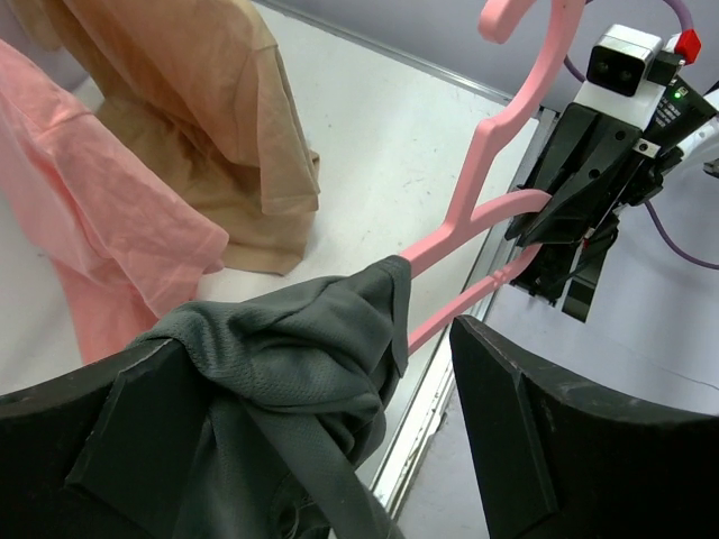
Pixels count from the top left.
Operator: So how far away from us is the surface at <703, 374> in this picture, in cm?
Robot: 58.7 cm
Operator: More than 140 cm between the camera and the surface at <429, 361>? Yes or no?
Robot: No
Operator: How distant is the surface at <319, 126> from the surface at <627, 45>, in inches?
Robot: 18.8 in
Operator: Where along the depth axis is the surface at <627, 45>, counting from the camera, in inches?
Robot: 12.4 in
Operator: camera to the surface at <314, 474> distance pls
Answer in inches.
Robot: 5.2 in
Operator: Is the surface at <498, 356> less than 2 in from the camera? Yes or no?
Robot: No
